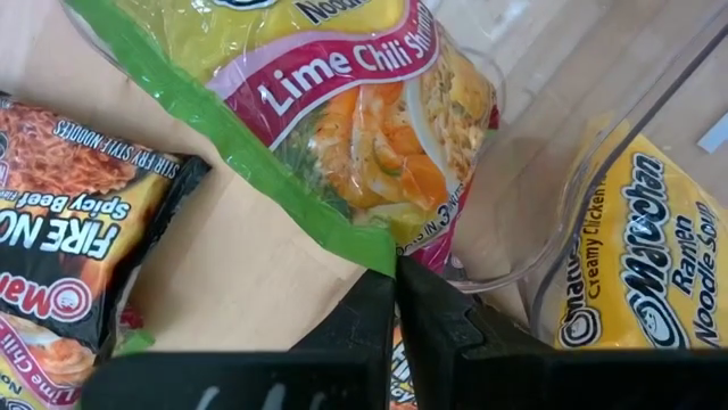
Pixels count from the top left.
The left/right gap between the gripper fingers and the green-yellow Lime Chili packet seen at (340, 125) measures 1.7 centimetres to the left.
